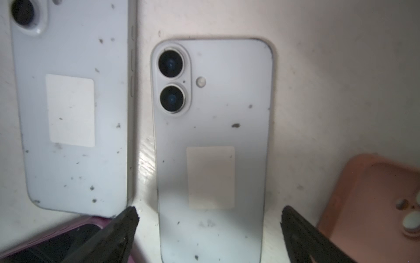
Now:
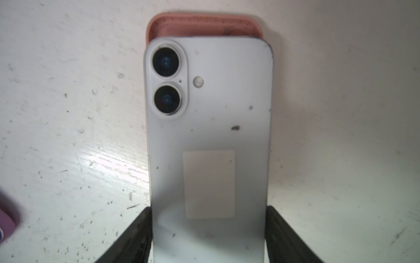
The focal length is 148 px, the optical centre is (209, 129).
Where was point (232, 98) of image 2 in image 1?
moved
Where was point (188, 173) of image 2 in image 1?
moved
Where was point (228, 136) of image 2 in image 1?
moved
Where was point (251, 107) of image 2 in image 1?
moved
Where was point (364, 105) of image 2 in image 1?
out of view
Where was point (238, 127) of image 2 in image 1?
moved
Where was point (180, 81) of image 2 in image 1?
moved
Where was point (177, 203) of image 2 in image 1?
moved
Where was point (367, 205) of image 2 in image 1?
out of view
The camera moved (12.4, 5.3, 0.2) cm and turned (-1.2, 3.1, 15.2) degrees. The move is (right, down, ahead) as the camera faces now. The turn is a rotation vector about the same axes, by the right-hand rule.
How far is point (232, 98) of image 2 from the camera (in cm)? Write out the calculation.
Match in image 1: it moved, so can't triangulate
Depth by eye ≈ 8.1 cm
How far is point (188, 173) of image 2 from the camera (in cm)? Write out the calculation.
Match in image 1: it moved, so can't triangulate
Depth by eye ≈ 8.4 cm
